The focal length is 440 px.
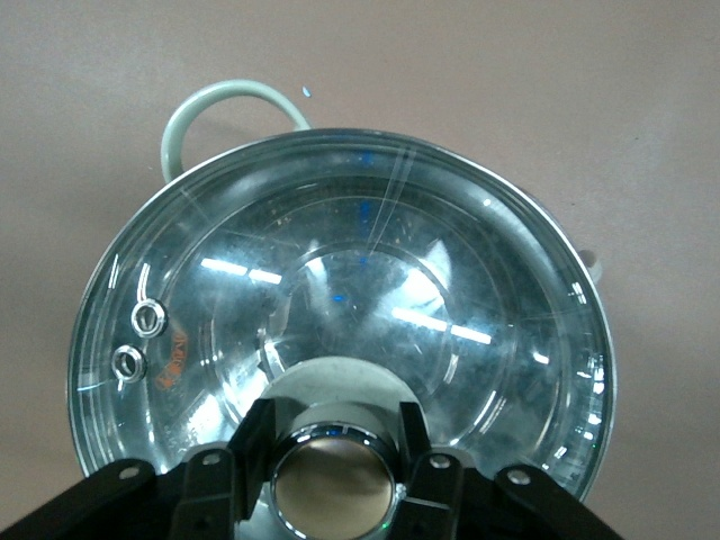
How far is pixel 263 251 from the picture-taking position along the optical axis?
0.19 meters

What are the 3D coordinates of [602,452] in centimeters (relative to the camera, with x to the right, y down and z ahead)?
(10.0, 7.5, 18.1)

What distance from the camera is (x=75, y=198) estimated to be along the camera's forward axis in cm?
32.0

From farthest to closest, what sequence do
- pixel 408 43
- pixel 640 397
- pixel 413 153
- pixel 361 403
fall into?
pixel 640 397
pixel 408 43
pixel 413 153
pixel 361 403

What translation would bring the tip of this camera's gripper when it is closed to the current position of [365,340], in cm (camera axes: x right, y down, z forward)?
(1.1, -3.3, 2.9)

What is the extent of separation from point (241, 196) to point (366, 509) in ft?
0.42

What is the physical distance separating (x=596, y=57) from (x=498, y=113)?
0.246 feet

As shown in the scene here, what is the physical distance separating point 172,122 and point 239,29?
0.15 meters

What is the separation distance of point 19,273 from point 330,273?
0.925 feet

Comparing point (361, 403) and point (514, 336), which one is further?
point (514, 336)

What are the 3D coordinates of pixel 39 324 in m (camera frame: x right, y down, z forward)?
(-0.251, 0.039, 0.335)

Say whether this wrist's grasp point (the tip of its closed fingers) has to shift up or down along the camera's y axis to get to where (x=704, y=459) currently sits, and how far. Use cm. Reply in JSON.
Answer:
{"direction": "down", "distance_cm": 8.2}

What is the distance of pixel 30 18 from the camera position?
0.990 ft

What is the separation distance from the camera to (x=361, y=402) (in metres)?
0.15

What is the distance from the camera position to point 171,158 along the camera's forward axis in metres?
0.19

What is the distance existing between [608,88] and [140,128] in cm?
33.1

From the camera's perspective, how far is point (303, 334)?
0.637 ft

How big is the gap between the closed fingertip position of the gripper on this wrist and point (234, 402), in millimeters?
58

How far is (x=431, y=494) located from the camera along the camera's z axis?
0.10m

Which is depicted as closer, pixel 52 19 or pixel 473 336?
pixel 473 336

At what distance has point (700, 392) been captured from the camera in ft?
1.08

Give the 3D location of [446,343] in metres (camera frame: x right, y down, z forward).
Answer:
(0.037, 0.031, 0.197)

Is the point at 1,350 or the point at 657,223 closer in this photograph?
the point at 657,223

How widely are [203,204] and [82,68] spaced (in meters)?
0.22

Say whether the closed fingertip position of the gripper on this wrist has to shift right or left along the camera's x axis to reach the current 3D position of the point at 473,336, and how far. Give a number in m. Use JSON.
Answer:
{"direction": "right", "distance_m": 0.060}

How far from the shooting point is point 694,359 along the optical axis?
12.83 inches

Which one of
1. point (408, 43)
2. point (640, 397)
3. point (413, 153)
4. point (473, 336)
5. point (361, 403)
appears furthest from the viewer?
point (640, 397)
